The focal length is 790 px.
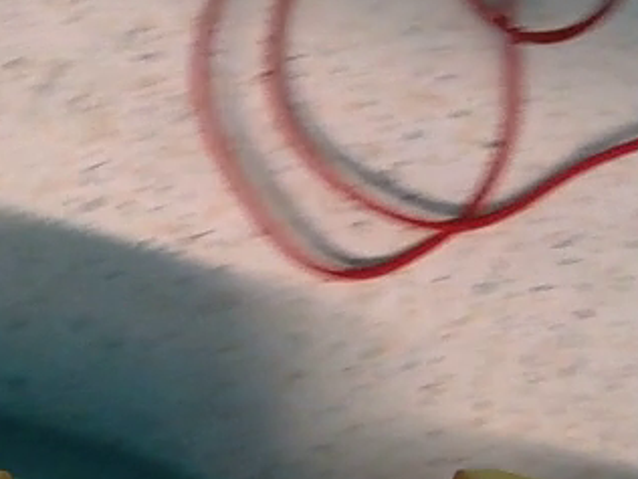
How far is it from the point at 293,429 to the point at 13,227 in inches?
3.92

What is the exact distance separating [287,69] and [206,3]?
2.9 centimetres

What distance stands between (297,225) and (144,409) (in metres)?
0.069

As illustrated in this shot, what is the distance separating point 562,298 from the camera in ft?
0.741

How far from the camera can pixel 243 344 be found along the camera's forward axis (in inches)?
8.87

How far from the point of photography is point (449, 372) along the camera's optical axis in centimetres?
22.7

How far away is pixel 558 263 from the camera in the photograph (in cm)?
22.5

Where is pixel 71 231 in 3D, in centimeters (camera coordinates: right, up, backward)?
(-7.1, 0.2, -22.1)

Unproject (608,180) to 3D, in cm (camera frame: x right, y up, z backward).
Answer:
(7.7, 1.6, -22.3)

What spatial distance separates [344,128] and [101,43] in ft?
0.237

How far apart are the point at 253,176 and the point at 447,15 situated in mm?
68

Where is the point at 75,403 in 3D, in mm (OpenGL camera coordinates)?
(-71, -48, -226)

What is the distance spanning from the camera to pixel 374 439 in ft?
0.749

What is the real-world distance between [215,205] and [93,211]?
3.5 centimetres

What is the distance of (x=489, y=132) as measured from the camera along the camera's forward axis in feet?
0.727

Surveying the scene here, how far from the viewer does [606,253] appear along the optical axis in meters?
0.225

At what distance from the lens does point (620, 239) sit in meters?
0.225

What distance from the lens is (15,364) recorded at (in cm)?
22.5
